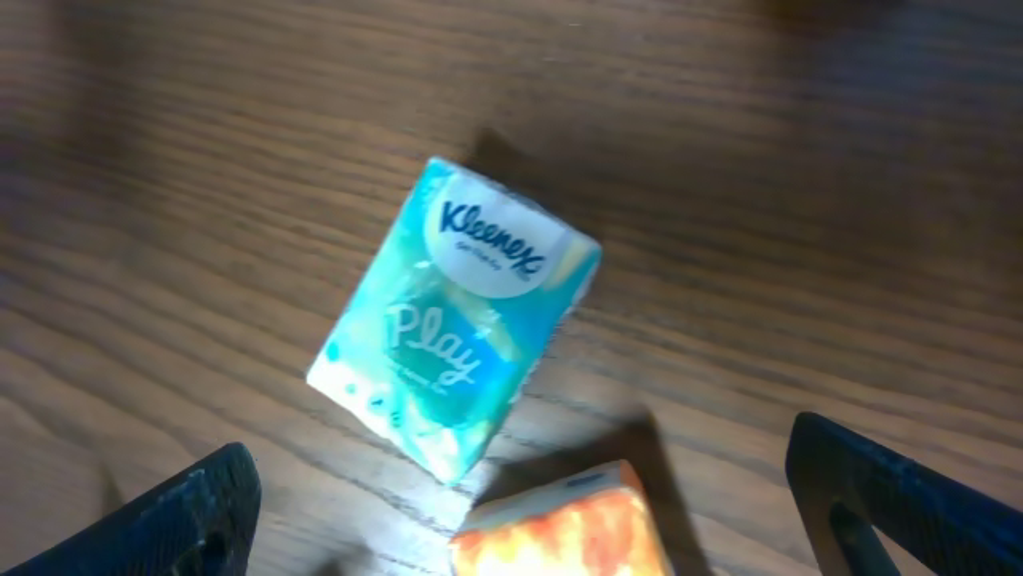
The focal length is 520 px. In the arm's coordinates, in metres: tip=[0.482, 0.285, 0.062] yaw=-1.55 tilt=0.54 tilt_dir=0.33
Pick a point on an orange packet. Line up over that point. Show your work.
Orange packet: at (568, 520)
Spot straight below the gripper: (545, 418)
Error right in the image ≈ 0.009 m
Error up in the image ≈ -0.020 m
Image right, in the arm's axes = (cos(yaw), sin(yaw)) = (cos(-1.55), sin(-1.55)) = (0.021, -1.000)
Image up, in the arm's axes = (-sin(yaw), cos(yaw)) = (1.000, 0.021)
Move = error right × image right + error up × image up = 0.009 × (0.021, -1.000) + (-0.020) × (1.000, 0.021) = (-0.020, -0.009) m
New position = tip + move = (0.482, 0.285) + (-0.020, -0.009) = (0.462, 0.276) m
Length of the move = √((-0.020)² + (-0.009)²) = 0.022 m
Lined up before the move (within 0.02 m)? 0.022 ≥ 0.02, so no
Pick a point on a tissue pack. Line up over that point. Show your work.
Tissue pack: at (457, 335)
Spot straight below the gripper: (545, 418)
Error right in the image ≈ -0.018 m
Error up in the image ≈ 0.025 m
Image right, in the arm's axes = (cos(yaw), sin(yaw)) = (cos(-1.55), sin(-1.55)) = (0.021, -1.000)
Image up, in the arm's axes = (-sin(yaw), cos(yaw)) = (1.000, 0.021)
Move = error right × image right + error up × image up = -0.018 × (0.021, -1.000) + 0.025 × (1.000, 0.021) = (0.025, 0.019) m
New position = tip + move = (0.482, 0.285) + (0.025, 0.019) = (0.507, 0.304) m
Length of the move = √(0.025² + 0.019²) = 0.031 m
Lined up before the move (within 0.02 m)? 0.031 ≥ 0.02, so no
